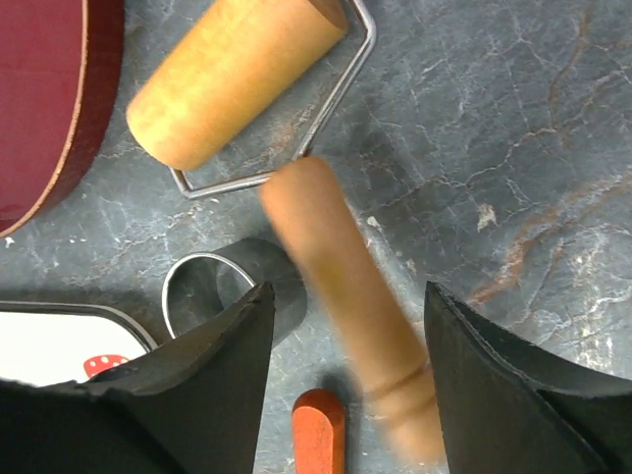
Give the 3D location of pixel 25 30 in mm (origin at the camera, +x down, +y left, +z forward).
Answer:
(-114, 159, 256)

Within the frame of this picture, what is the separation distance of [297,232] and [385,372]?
0.061 metres

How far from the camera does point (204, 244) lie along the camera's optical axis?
0.786ft

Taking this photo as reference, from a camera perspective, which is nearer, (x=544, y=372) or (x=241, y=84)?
(x=544, y=372)

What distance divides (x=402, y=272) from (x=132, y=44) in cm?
17.6

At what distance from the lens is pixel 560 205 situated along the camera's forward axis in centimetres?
15.6

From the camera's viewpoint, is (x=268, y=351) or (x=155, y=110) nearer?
(x=268, y=351)

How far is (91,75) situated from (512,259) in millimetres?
207

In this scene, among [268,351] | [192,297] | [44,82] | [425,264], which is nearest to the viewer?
[268,351]

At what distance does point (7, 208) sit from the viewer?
304 millimetres

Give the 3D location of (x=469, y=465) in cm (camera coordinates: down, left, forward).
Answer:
(4.8, -3.3, 9.0)

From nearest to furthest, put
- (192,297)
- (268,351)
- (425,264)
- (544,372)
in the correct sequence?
(544,372) → (268,351) → (425,264) → (192,297)

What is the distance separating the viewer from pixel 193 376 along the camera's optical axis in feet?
0.248

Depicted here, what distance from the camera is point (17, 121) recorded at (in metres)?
0.279

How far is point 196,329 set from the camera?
104mm

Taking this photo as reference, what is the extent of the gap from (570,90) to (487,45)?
3.3cm

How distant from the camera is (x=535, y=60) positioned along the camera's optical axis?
5.87 inches

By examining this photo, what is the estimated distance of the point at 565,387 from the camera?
6.0cm

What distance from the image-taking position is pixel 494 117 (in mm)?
160

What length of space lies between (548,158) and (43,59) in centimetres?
26.5

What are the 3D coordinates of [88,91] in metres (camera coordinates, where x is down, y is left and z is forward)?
(-0.069, 0.107, 0.219)

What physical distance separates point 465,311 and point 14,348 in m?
0.360

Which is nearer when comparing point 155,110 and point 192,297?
point 155,110
